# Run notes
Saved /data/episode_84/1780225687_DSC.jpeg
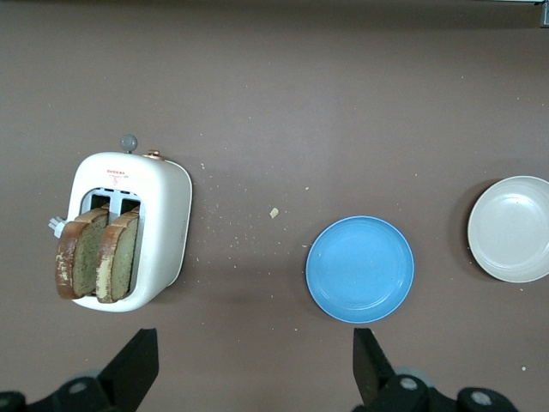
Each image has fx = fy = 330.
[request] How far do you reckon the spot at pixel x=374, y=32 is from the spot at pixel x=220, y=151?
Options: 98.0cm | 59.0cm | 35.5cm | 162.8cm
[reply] 35.5cm
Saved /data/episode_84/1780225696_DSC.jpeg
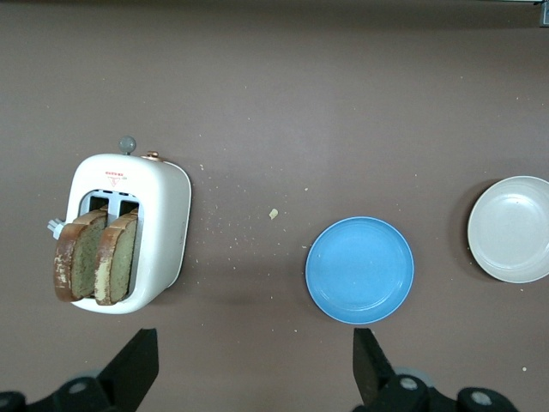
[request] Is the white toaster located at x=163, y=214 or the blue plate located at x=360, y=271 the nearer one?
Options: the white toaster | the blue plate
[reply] the white toaster
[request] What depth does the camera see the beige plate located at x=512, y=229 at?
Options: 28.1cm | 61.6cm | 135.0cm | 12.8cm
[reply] 61.6cm
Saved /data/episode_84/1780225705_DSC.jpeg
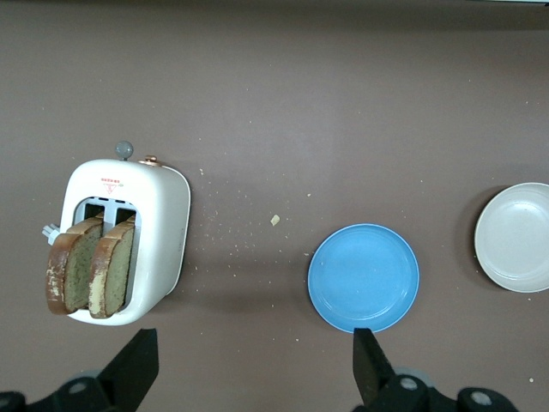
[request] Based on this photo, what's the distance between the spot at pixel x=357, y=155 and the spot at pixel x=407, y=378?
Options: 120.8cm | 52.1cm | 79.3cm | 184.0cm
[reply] 52.1cm
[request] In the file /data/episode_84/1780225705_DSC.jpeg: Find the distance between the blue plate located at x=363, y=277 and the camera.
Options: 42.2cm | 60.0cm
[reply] 60.0cm
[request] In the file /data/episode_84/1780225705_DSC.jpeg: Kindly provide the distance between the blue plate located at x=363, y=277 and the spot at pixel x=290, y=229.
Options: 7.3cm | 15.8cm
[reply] 15.8cm
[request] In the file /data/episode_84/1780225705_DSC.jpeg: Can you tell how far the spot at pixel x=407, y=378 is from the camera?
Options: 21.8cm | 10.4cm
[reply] 10.4cm
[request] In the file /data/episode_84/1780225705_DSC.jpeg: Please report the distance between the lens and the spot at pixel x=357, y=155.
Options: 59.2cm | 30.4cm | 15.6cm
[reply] 59.2cm
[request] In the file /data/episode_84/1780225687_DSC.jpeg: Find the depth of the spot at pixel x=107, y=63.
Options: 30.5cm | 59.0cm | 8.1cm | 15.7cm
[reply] 59.0cm
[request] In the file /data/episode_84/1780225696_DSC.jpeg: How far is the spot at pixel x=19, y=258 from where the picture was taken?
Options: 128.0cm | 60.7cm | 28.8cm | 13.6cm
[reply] 60.7cm
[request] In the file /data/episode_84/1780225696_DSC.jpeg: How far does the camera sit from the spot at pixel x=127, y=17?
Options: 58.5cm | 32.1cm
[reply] 58.5cm
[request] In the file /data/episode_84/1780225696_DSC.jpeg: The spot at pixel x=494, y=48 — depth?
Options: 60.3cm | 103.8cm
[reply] 60.3cm
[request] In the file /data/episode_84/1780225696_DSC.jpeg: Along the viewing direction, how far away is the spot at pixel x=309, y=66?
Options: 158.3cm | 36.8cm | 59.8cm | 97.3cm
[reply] 59.8cm
